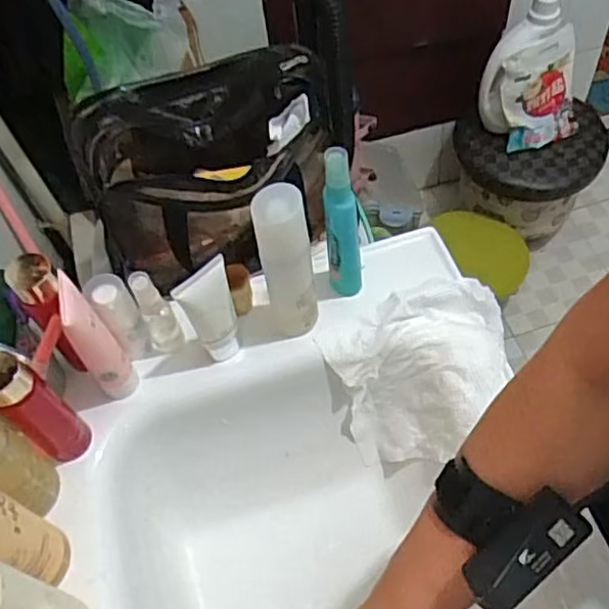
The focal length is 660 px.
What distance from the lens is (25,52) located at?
981mm

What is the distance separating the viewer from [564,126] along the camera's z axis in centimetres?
135.3

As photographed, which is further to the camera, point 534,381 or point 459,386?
point 459,386

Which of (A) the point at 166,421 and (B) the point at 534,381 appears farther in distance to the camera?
(A) the point at 166,421

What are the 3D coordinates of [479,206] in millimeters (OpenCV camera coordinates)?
(404, -224, 1503)

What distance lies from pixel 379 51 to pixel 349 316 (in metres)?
0.827

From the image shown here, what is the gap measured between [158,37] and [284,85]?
0.283 m

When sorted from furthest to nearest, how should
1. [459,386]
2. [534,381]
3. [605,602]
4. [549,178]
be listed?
[549,178]
[459,386]
[605,602]
[534,381]

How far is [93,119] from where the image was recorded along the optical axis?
0.751m

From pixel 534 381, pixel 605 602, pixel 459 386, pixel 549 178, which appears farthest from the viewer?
pixel 549 178

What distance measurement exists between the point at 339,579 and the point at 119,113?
0.558m

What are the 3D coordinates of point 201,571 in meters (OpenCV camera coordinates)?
(-0.099, 0.259, 0.641)

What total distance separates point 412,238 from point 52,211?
0.702m

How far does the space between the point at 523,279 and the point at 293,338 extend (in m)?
1.053

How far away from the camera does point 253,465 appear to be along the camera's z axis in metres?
0.671

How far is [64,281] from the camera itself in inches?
21.02

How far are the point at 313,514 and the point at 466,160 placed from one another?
92.4 centimetres

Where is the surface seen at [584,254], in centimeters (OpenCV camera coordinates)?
(67.5, -12.0, 154.5)

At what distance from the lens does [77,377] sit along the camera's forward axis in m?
0.626

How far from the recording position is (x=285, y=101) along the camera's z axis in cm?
76.3

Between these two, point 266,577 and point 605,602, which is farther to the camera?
point 266,577

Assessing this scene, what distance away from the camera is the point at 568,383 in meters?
0.350

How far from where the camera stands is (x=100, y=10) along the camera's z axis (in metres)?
0.926
